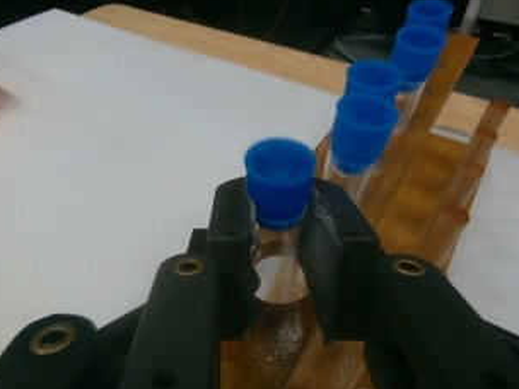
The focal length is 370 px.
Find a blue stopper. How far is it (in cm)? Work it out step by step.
Location: (373, 75)
Edges: (346, 75), (401, 82)
Size in the image = sqrt((401 - 346)^2 + (82 - 75)^2) = 55 px
Physical size: about 1.6 cm
Depth = focal length * physical size / size in the image = 370 * 1.6 / 55 = 10.8 cm
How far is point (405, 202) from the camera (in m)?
0.219
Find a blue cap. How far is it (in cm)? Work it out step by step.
Location: (279, 161)
Edges: (279, 139), (279, 229)
Size in the image = 229 - 139 = 90 px
Physical size: about 2.1 cm
Depth = focal length * physical size / size in the image = 370 * 2.1 / 90 = 8.6 cm
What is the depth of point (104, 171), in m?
0.278
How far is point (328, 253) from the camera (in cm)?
7.7
